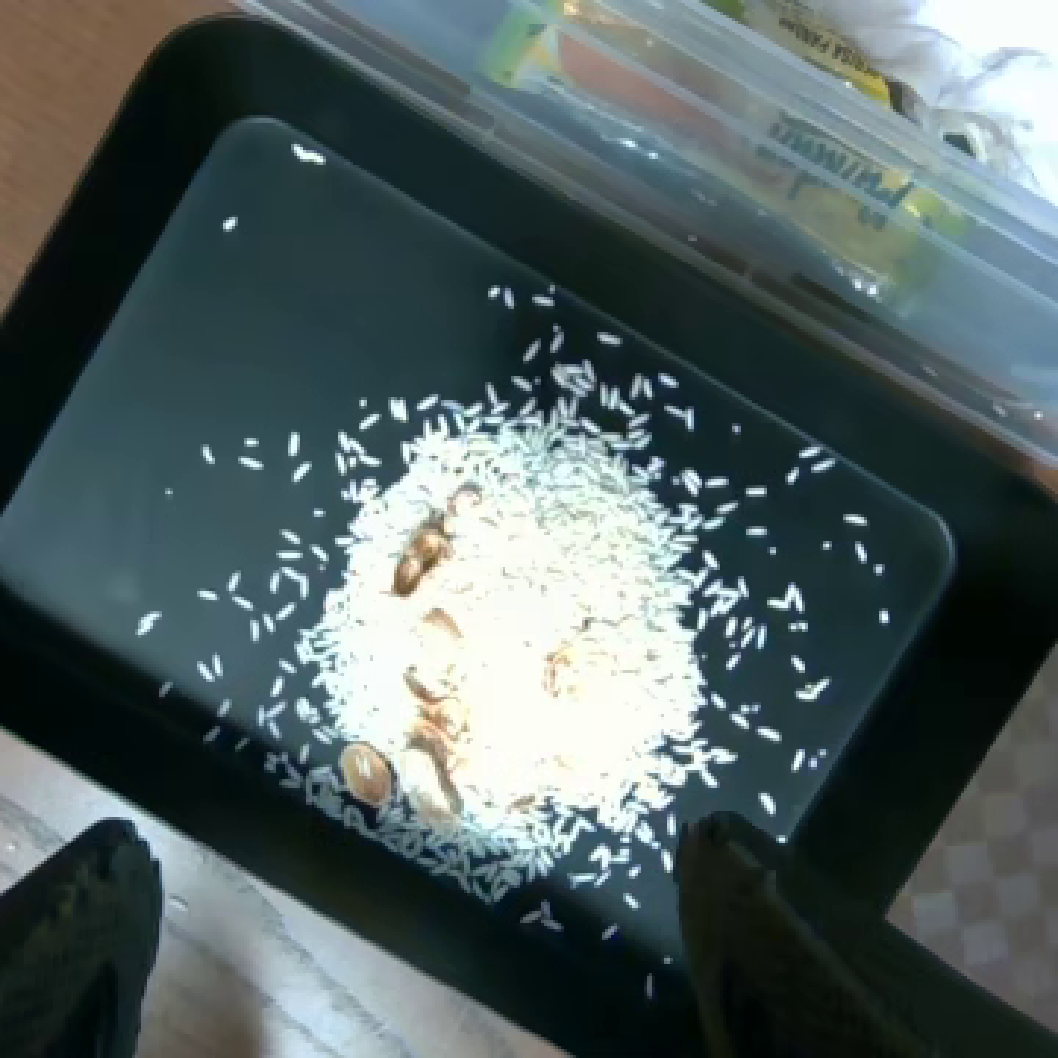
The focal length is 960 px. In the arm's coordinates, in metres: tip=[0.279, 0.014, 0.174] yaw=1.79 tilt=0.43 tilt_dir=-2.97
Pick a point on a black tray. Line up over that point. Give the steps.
Black tray: pixel (63, 527)
Spot straight below the gripper: (390, 633)
Gap right in the image ≈ -0.095 m
Gap up in the image ≈ 0.030 m
Image right, in the arm's axes = (cos(yaw), sin(yaw)) = (cos(1.79), sin(1.79)) = (-0.217, 0.976)
Image up, in the arm's axes = (-sin(yaw), cos(yaw)) = (-0.976, -0.217)
Move = gap right × image right + gap up × image up = -0.095 × (-0.217, 0.976) + 0.030 × (-0.976, -0.217) = (-0.009, -0.099) m
Goal = tip + move = (0.279, 0.014) + (-0.009, -0.099) = (0.270, -0.085) m
Length of the move = √((-0.009)² + (-0.099)²) = 0.099 m
Lined up to begin with (within 0.02 m)? 0.099 ≥ 0.02, so no
